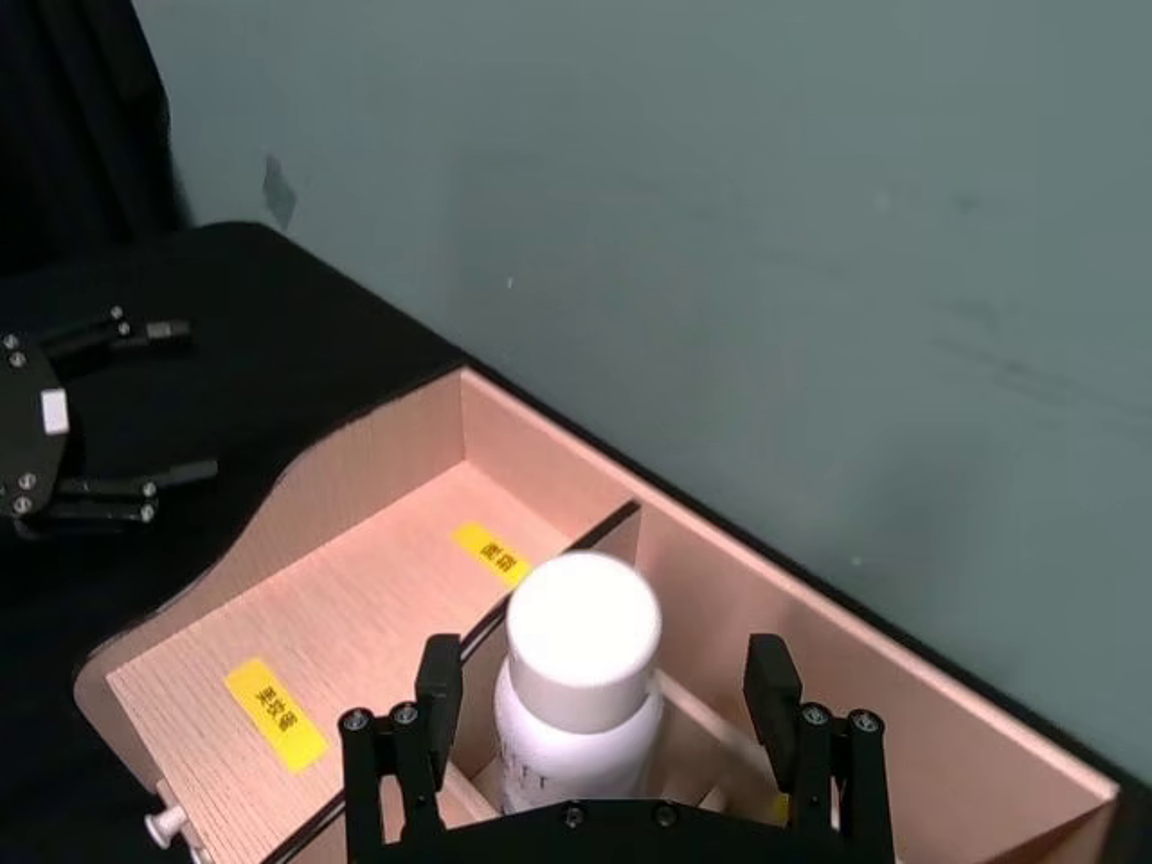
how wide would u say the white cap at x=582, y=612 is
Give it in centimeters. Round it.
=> 3
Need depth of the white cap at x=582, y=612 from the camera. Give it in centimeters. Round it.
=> 16
